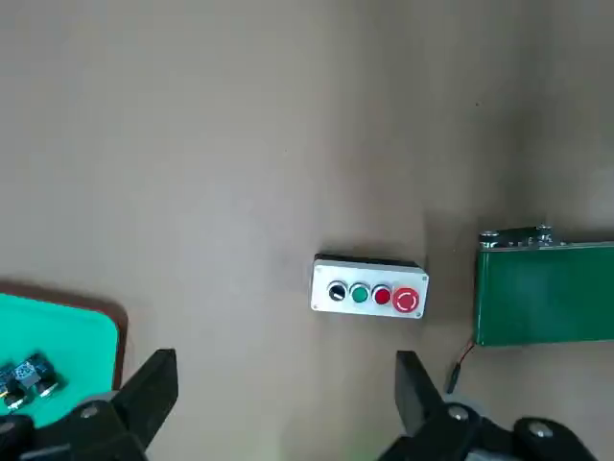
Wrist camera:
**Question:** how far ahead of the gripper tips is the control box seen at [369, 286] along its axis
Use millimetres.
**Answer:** 389 millimetres

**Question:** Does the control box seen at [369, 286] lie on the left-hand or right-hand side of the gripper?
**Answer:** Right

